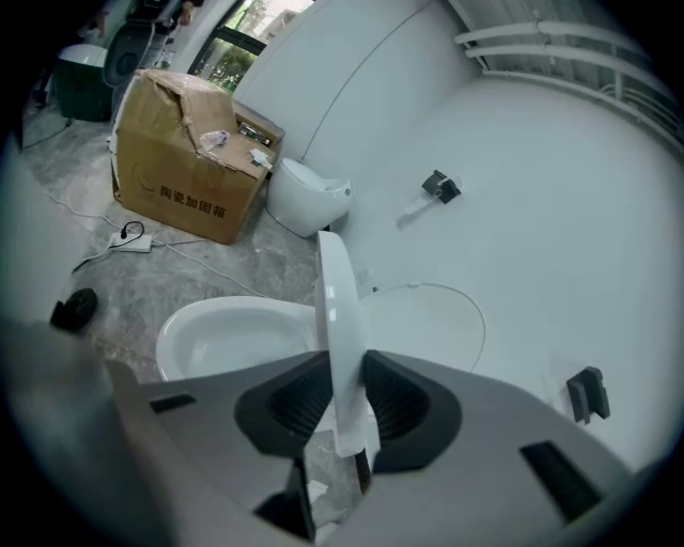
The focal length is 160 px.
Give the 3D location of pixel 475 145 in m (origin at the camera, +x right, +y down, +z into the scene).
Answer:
(0.832, -0.807, 0.704)

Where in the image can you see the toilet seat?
(337,311)

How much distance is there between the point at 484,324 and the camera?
0.294 metres

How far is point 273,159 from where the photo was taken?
0.867 meters

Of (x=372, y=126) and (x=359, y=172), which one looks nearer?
(x=372, y=126)

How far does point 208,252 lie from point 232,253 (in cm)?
13.8

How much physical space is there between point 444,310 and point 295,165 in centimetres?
139.2

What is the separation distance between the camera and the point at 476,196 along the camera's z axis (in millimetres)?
655

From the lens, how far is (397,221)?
40.61 inches

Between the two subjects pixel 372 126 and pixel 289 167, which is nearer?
pixel 289 167

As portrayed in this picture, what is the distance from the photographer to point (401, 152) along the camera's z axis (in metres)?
1.251

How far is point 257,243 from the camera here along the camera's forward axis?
1.020 m

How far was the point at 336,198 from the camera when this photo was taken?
1152 millimetres

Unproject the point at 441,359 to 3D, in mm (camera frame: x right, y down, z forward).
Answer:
(223, 206, 313)

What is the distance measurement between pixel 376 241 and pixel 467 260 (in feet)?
2.006

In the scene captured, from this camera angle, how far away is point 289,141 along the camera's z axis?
4.134 ft

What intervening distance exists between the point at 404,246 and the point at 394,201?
0.415 metres

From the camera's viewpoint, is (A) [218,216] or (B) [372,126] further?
(B) [372,126]
